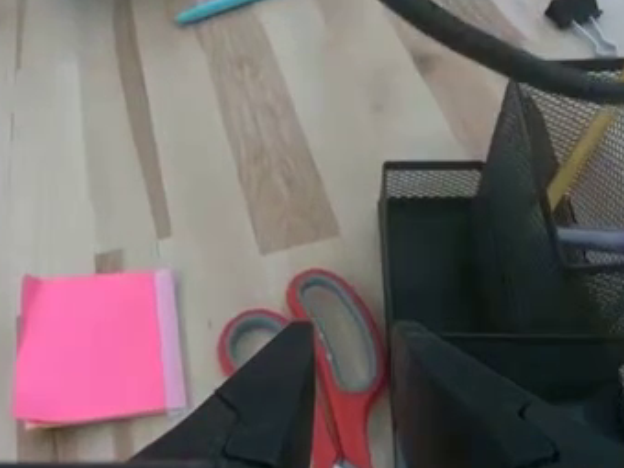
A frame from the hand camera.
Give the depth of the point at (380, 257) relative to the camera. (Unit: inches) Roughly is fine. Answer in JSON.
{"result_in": 13}
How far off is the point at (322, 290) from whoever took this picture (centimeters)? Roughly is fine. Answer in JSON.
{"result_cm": 31}
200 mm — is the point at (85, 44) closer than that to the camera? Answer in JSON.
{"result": false}
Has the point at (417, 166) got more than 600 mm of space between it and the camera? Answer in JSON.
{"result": false}
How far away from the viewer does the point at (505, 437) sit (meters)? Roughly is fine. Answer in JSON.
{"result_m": 0.06}
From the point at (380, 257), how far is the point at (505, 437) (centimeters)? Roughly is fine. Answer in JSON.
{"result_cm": 25}
